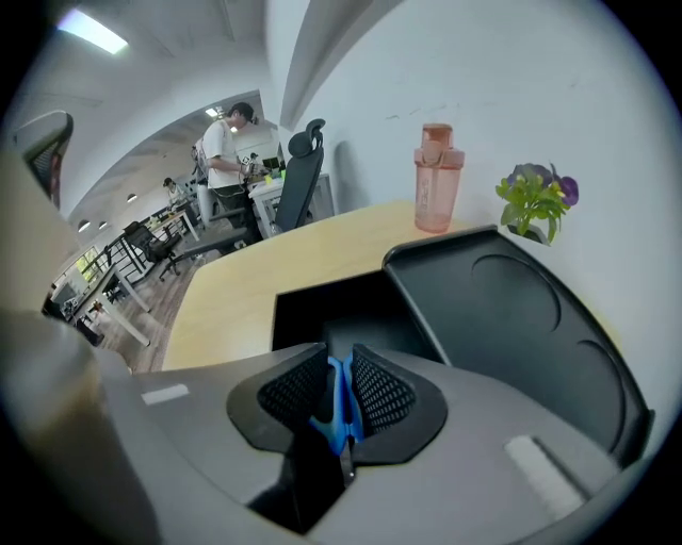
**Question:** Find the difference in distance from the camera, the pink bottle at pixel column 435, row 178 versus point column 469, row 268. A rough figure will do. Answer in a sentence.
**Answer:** From the camera, the pink bottle at pixel column 435, row 178 is more distant than point column 469, row 268 by 95 mm.

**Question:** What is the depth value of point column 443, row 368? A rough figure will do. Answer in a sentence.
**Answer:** The range from the camera to point column 443, row 368 is 63 mm.

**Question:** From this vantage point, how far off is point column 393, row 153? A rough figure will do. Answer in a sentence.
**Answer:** Seen from the camera, point column 393, row 153 lies at a depth of 438 mm.

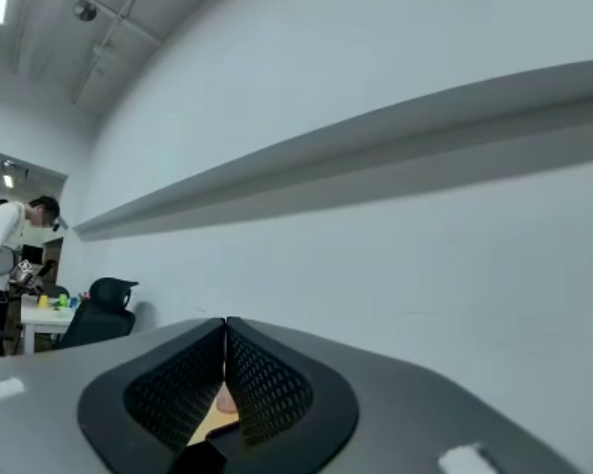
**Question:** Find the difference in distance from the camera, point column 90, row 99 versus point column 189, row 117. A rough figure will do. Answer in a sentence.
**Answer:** From the camera, point column 90, row 99 is more distant than point column 189, row 117 by 855 mm.

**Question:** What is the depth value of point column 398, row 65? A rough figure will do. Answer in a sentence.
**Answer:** The range from the camera to point column 398, row 65 is 436 mm.

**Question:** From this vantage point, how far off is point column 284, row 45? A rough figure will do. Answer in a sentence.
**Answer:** Seen from the camera, point column 284, row 45 lies at a depth of 607 mm.

